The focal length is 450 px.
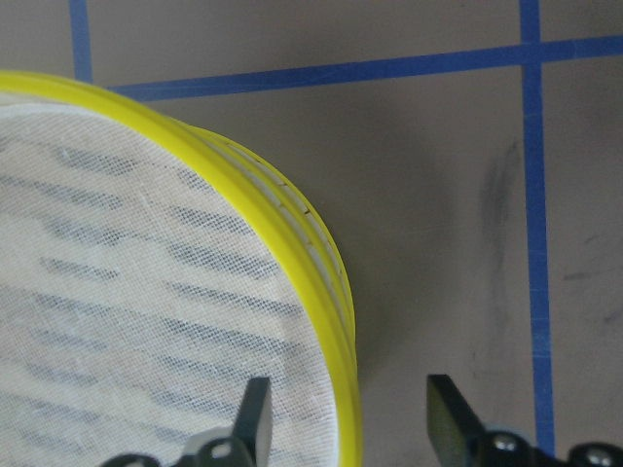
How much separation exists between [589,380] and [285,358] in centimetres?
18.1

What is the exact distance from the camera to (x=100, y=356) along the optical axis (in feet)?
0.557

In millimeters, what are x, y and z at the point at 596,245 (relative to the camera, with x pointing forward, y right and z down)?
(237, 147, 8)

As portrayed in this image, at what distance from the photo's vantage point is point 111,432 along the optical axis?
0.171 m

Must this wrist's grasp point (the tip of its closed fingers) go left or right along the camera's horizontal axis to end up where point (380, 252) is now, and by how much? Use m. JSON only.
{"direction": "right", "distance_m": 0.023}

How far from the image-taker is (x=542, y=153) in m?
0.235

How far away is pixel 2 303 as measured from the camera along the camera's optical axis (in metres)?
0.171

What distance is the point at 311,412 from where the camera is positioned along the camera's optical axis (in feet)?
0.535

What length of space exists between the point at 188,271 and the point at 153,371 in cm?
4.1

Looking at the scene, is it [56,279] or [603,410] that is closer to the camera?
[56,279]

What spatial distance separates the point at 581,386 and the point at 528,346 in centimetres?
3.6

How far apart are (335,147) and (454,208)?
0.072m

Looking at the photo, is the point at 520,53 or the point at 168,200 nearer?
the point at 168,200

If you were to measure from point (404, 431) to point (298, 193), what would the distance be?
146 millimetres

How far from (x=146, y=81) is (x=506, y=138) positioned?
19.6 cm

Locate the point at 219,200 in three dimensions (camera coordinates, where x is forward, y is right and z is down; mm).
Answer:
(160, -35, -11)

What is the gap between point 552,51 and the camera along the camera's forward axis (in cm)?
23.0

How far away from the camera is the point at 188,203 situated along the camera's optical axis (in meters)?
0.162

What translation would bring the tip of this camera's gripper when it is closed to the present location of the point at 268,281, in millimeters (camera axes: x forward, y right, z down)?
(2, -28, -42)

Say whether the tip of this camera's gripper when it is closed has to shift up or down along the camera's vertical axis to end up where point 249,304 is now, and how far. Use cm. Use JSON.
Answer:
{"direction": "up", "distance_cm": 3.3}

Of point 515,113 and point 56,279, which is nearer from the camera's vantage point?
point 56,279

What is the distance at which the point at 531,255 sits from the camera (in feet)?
0.785

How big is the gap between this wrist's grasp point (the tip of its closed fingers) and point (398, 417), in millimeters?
108

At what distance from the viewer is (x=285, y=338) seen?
0.535 ft

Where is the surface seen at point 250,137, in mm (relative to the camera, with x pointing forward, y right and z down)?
(246, -36, -51)
